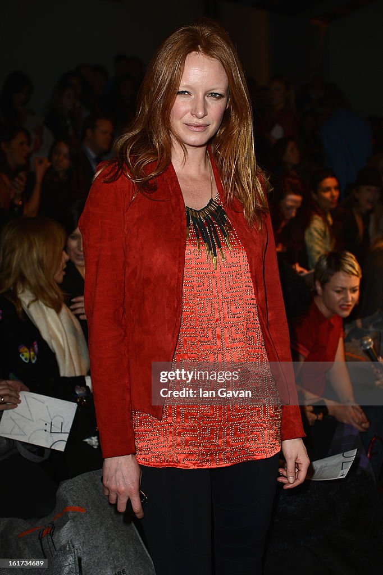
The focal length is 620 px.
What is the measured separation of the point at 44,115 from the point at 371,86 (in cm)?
487

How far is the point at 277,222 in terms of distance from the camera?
4246mm

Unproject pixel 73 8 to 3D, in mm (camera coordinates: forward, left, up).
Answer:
(6773, 1294, 3073)

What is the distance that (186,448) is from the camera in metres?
1.22

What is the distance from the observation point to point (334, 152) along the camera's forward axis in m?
6.11

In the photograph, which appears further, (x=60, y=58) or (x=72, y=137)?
(x=60, y=58)

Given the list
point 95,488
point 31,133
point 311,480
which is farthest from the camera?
point 31,133

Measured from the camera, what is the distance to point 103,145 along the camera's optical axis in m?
4.80

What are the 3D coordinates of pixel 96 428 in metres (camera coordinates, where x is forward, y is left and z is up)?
(2.16, 0.33, -0.50)

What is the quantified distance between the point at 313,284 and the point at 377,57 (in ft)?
21.9

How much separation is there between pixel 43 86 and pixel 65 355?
15.3ft

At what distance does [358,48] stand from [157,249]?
882 centimetres

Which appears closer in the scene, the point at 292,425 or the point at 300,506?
the point at 292,425

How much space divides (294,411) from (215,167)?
566 mm

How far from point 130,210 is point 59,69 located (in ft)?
19.8

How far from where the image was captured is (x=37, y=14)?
21.4 ft

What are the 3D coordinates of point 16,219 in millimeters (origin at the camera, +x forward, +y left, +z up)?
(2807, 800, 311)

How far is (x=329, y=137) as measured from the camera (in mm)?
6188

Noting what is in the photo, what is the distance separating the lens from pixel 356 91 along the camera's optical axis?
8.88m

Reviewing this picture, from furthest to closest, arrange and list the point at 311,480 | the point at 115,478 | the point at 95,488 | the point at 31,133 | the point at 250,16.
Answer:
the point at 250,16
the point at 31,133
the point at 311,480
the point at 95,488
the point at 115,478

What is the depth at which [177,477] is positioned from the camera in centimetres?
122

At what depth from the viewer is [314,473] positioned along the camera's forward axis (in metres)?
1.84
